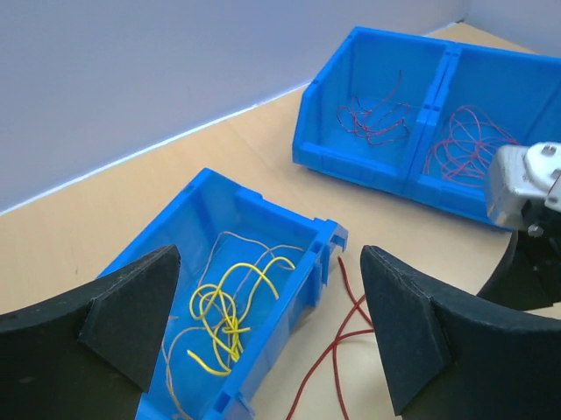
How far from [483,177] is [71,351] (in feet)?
1.69

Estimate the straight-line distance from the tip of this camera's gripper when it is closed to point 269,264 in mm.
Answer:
237

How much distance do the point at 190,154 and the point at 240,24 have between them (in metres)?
0.21

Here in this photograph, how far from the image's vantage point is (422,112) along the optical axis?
392 mm

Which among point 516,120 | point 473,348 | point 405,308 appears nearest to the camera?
point 473,348

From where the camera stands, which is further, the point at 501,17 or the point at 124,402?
the point at 501,17

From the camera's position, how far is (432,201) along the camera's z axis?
1.352ft

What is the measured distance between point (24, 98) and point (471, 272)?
564 millimetres

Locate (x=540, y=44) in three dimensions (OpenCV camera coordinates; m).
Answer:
(0.510, -0.339, 0.673)

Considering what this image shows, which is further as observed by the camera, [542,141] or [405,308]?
[542,141]

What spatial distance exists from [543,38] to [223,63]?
24.68 inches

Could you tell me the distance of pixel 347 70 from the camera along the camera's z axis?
0.54 meters

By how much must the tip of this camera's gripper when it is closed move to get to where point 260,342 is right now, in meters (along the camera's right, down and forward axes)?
(-0.010, 0.074, 0.092)

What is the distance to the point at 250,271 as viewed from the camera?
0.38m

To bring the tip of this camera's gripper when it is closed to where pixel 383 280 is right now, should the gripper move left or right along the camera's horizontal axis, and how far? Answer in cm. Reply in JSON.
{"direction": "right", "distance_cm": 4.1}

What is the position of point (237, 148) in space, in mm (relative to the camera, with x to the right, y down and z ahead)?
(-72, -104, 538)

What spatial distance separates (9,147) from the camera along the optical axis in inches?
17.07

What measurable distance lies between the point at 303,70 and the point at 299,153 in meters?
0.25

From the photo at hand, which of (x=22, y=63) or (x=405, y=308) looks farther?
(x=22, y=63)

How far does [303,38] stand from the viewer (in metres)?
0.58

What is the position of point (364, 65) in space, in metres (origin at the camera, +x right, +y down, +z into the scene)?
(0.133, -0.245, 0.557)

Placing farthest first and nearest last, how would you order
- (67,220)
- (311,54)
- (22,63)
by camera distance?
(311,54)
(67,220)
(22,63)

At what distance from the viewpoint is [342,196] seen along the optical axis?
0.47m

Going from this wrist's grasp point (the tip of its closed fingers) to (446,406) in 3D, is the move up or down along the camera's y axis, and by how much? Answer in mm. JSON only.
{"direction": "down", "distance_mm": 27}

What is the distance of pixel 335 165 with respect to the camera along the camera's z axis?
1.463 feet

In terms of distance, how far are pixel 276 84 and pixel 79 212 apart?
383 millimetres

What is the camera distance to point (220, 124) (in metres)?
0.58
